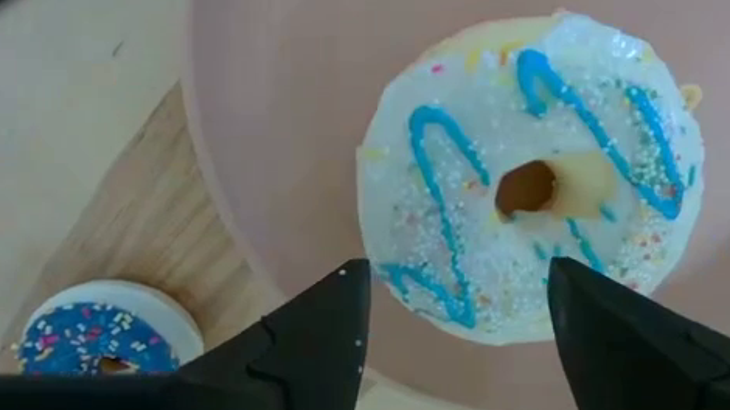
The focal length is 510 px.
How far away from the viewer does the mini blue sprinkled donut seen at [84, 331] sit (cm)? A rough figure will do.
14
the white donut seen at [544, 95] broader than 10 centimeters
no
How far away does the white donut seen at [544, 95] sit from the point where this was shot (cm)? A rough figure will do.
10
